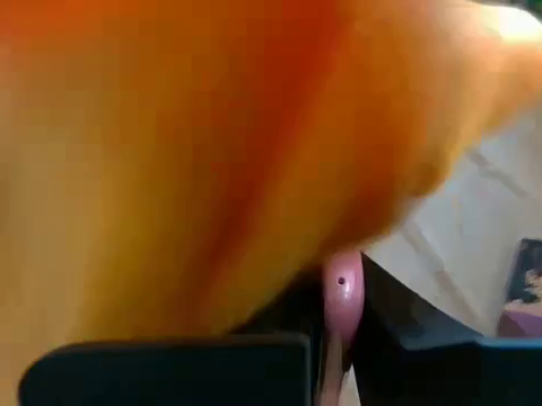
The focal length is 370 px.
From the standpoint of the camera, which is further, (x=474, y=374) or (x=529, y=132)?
(x=529, y=132)

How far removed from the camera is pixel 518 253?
251 millimetres

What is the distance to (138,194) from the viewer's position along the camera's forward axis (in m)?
0.07

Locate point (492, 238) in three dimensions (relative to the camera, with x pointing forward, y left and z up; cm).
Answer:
(27.7, -17.8, -2.9)

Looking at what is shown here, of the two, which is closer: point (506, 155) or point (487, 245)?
point (487, 245)

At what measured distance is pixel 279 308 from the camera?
0.224 feet

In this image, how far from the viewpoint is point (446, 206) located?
12.71 inches

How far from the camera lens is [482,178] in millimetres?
316

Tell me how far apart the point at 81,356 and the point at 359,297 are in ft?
0.17

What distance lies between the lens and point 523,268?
0.24 meters

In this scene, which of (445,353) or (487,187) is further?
(487,187)

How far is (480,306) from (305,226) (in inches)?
9.89

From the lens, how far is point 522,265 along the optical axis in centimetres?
24.4

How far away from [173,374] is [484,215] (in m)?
0.32

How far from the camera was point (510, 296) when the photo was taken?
0.24 meters

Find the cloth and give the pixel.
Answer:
[189,147]

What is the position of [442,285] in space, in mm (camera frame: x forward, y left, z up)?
(282, -138, -67)

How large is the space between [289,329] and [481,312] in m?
0.25
